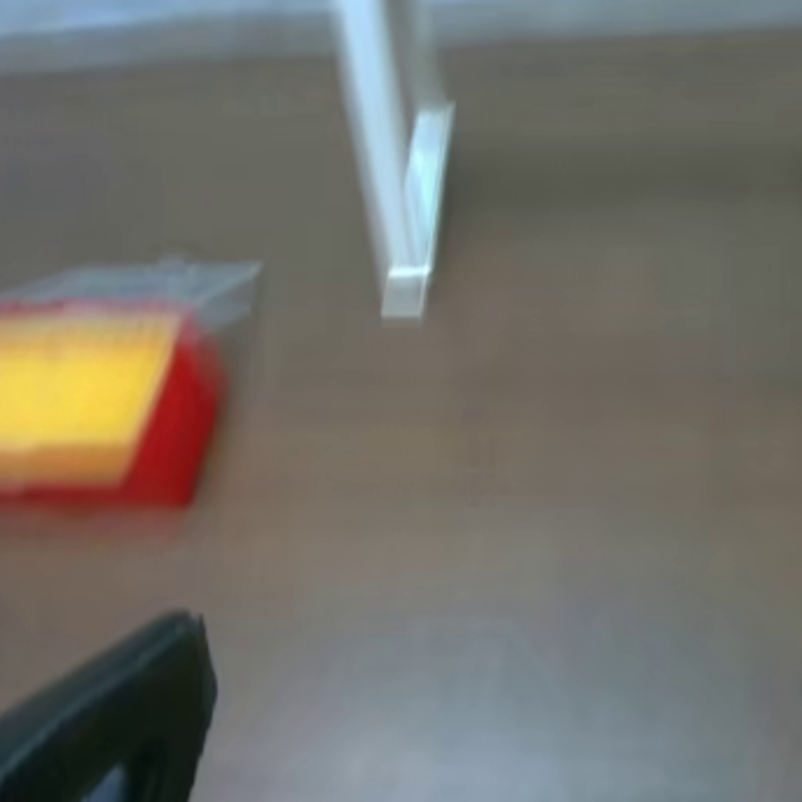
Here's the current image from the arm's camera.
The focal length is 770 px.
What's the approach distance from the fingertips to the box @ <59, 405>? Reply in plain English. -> Ignoring sideways offset, the box @ <59, 405> is ahead of the fingertips along the gripper's pointing direction by 231 millimetres.
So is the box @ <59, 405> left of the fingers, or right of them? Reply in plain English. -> With respect to the fingers, the box @ <59, 405> is located on the left.
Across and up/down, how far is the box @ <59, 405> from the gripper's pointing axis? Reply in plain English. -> To line the gripper up with the box @ <59, 405> in its own frame, it should move 211 millimetres to the left and 97 millimetres down.
